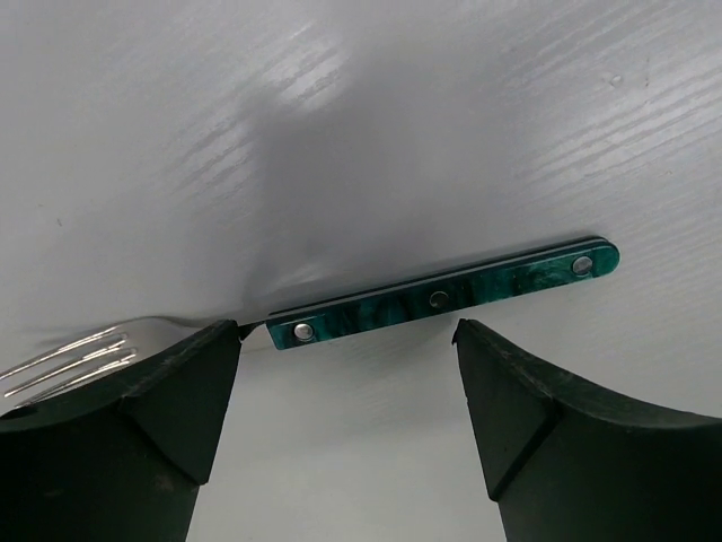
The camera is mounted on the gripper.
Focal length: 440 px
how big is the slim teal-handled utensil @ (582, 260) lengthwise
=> Approximately 4.6in.
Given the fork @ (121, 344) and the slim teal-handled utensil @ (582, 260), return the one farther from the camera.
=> The fork is further.
